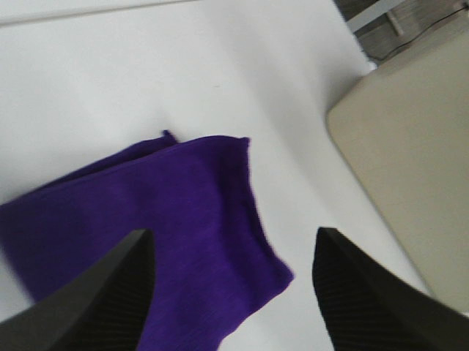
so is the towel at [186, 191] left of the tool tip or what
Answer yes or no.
yes

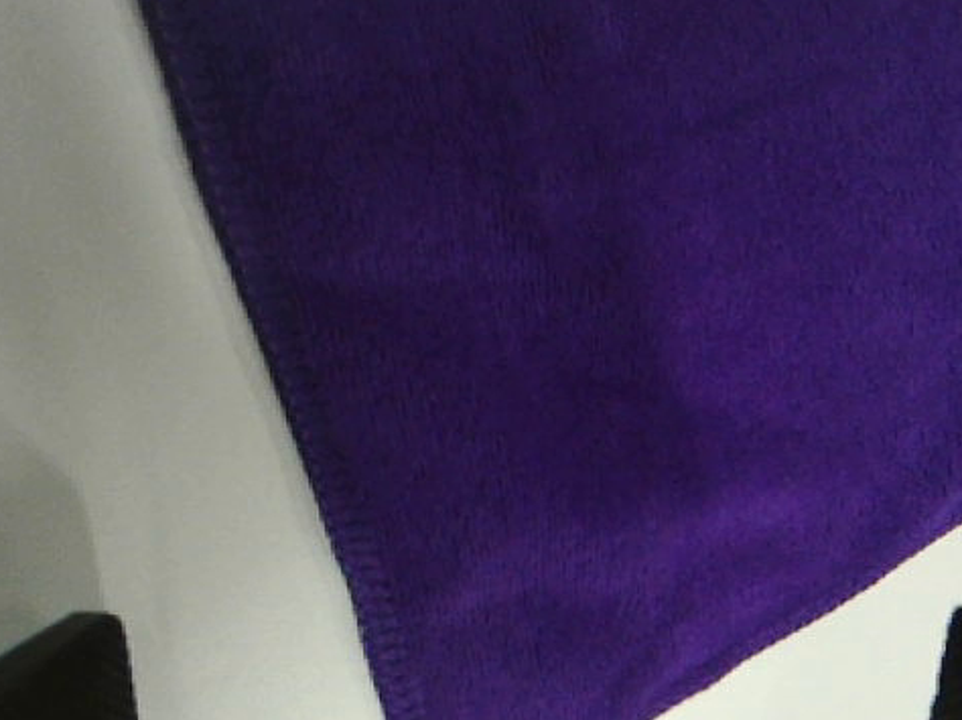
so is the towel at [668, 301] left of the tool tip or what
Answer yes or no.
no

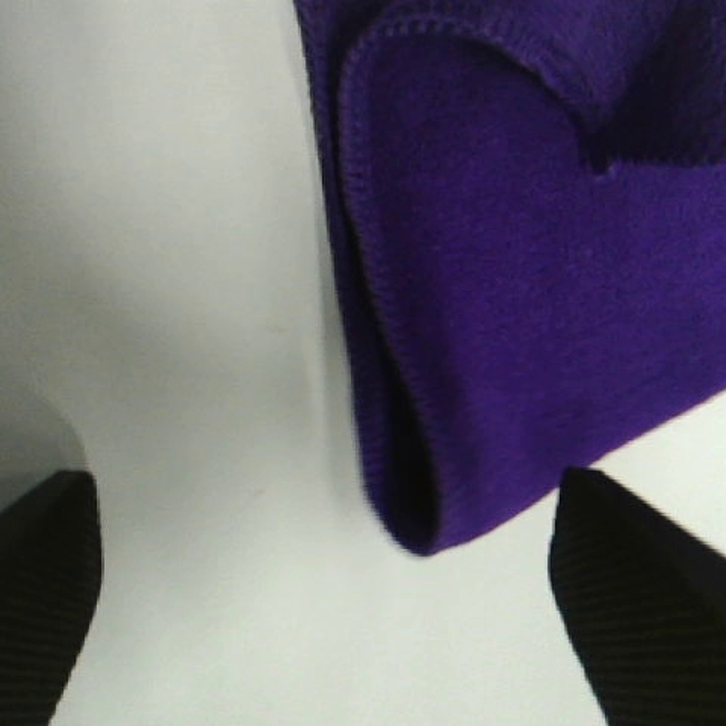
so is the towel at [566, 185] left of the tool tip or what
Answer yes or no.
no

